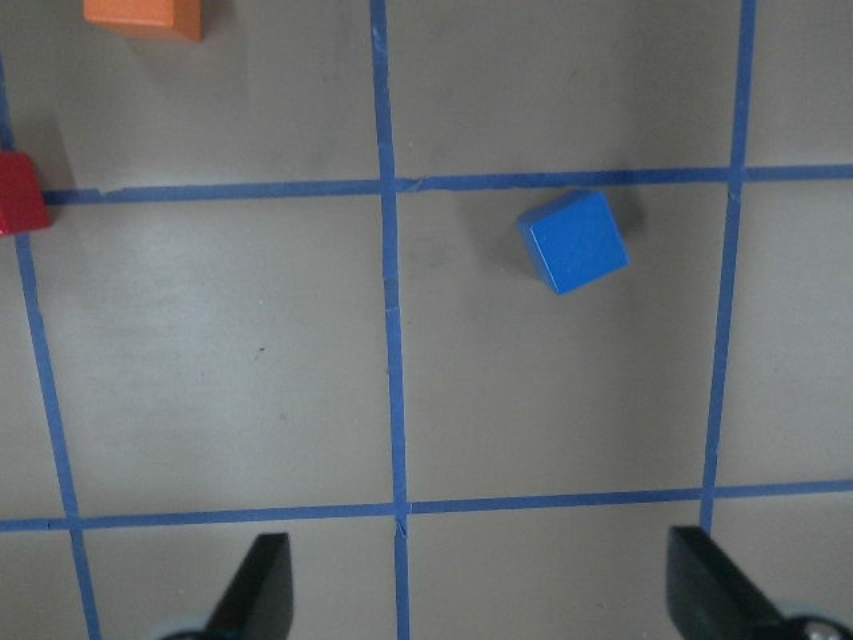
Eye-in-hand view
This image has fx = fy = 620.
> Gripper-to-red block alignment offset, please.
left 26.6 cm, then up 10.3 cm
> how far is the red block in front of gripper along the direction its pointing
23.5 cm
